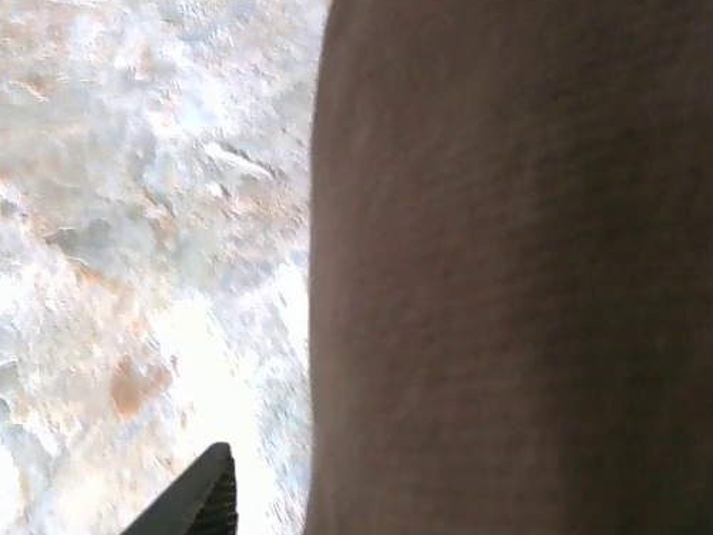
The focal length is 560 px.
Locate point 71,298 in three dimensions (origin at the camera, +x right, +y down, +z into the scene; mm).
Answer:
(-71, 8, 136)

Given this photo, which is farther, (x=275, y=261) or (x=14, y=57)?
(x=14, y=57)

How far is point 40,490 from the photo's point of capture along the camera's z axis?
13.4 centimetres

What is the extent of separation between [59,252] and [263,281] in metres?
0.056

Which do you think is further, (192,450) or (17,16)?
(17,16)

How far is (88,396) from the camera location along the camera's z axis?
133mm

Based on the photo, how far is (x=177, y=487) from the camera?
0.239 ft

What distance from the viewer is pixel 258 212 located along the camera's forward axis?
0.128m

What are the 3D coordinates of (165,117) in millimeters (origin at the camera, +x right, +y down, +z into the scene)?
(-47, -37, 135)

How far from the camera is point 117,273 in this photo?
13.4 centimetres

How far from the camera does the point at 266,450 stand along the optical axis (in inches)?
4.83

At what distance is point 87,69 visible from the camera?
0.463ft

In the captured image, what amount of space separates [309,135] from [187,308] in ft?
0.161

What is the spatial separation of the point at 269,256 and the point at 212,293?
16mm

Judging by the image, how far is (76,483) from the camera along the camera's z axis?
0.132 metres

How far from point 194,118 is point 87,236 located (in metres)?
0.040
